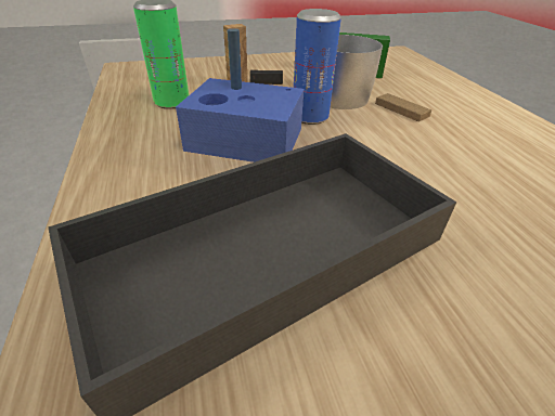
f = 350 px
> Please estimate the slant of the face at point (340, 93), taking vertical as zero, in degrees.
5 degrees
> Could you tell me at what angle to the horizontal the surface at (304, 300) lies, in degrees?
90 degrees
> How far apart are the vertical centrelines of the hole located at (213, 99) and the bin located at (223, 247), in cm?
20 cm
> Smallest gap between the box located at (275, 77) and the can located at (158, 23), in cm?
12 cm
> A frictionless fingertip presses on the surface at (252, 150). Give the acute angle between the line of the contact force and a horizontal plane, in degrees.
0 degrees
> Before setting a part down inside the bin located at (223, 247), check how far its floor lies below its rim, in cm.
4 cm
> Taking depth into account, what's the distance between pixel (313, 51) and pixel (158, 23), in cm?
20 cm
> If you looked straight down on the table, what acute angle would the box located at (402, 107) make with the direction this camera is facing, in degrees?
40 degrees
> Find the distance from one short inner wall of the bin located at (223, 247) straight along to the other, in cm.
27 cm
